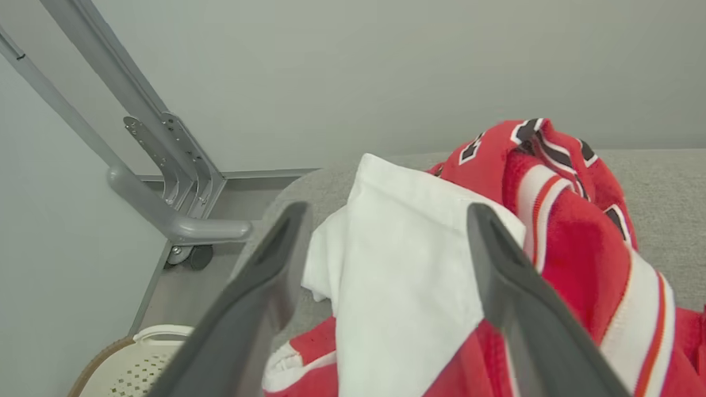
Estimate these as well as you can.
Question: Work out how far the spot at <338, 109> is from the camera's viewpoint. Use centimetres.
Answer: That's 57.4cm.

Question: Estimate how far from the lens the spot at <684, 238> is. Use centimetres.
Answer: Close to 21.1cm.

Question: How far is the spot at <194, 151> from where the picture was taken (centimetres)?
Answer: Somewhere near 70.3cm.

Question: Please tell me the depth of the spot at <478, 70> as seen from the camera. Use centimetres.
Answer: About 48.1cm.

